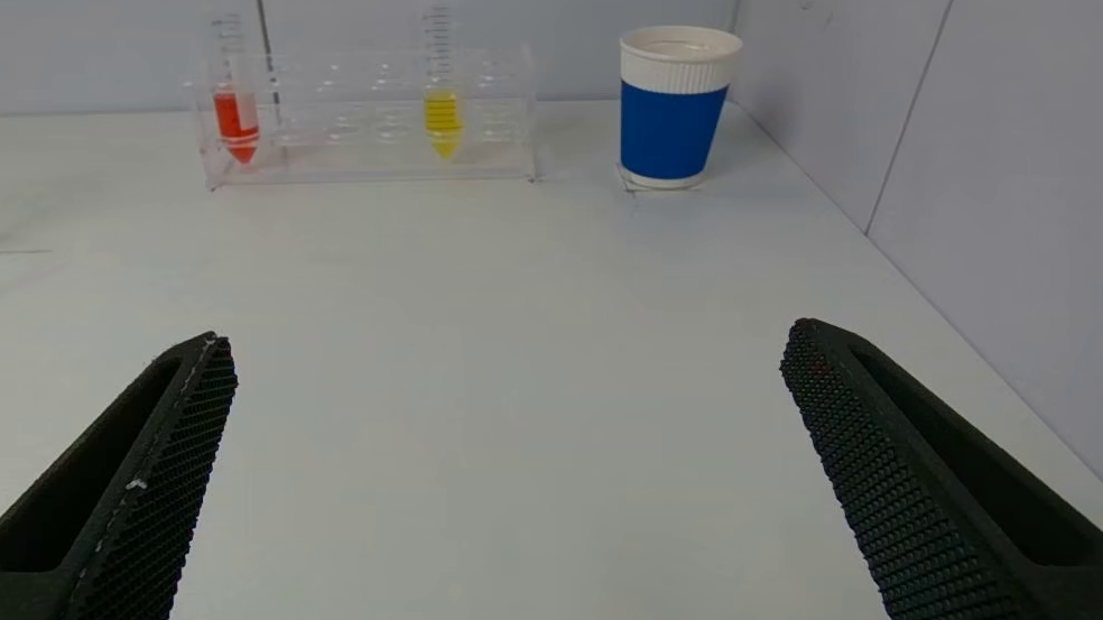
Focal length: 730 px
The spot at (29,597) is 6 inches above the table.
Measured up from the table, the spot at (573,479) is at 0 inches.
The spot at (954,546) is 6 inches above the table.
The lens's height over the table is 9 inches.
